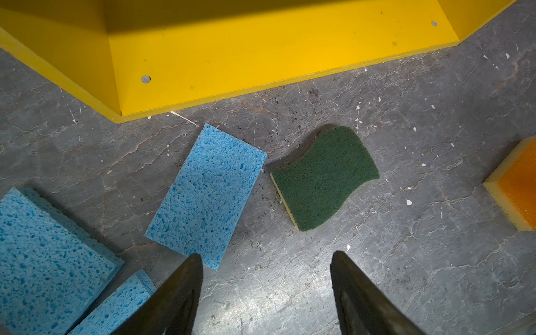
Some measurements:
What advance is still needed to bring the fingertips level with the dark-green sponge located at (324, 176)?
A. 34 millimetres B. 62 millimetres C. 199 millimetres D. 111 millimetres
D
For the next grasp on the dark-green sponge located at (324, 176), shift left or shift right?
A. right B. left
A
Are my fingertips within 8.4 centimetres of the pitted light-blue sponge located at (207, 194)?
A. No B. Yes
A
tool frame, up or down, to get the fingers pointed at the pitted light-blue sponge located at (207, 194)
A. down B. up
A
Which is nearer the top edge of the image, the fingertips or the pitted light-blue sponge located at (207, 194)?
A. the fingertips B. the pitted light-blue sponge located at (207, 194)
B
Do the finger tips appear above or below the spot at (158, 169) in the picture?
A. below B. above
A
